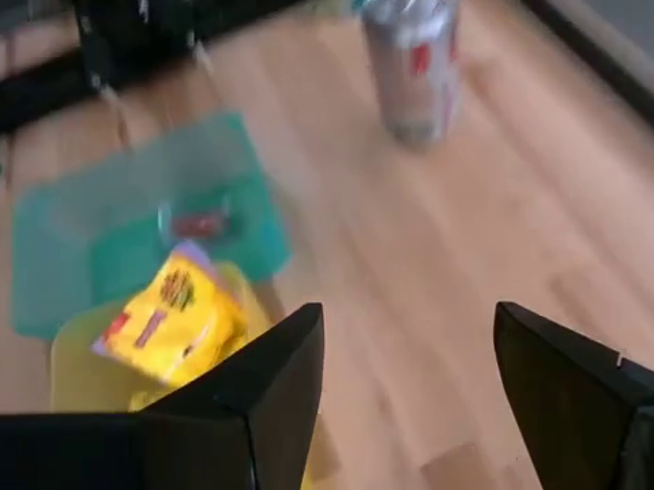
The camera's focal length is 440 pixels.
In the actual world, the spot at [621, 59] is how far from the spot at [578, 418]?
Just about 15.8 inches.
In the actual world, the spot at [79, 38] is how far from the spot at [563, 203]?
Just about 23.1 inches.
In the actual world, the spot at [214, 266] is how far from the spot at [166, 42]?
Just about 12.6 inches.
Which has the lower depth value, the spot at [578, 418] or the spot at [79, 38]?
Pretty sure it's the spot at [578, 418].
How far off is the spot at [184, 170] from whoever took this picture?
Close to 15.4 inches.
